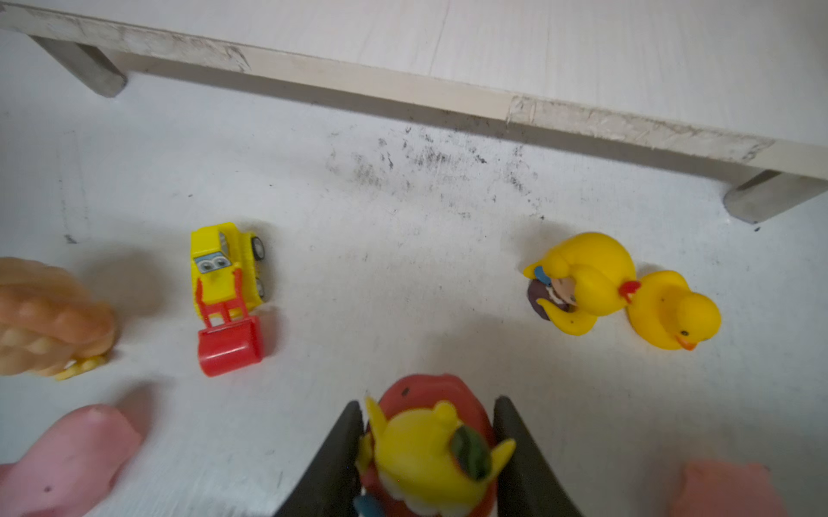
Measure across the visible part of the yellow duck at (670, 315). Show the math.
Actual size ≈ 3.2 cm
Endpoints: (648, 342), (691, 291)
Apparent size = √((691 - 648)² + (342 - 291)²) = 67 px
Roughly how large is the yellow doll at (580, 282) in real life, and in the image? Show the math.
Actual size ≈ 5.2 cm
Endpoints: (537, 311), (626, 252)
Apparent size = √((626 - 537)² + (311 - 252)²) = 107 px
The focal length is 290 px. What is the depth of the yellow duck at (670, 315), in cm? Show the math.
Distance from the camera = focal length · actual size / apparent size = 290 · 3.2 / 67 = 13.9 cm
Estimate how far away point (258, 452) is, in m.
0.14
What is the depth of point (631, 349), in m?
0.16
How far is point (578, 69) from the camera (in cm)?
15.0
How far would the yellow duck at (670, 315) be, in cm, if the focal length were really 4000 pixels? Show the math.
Distance from the camera = focal length · actual size / apparent size = 4000 · 3.2 / 67 = 191.0 cm
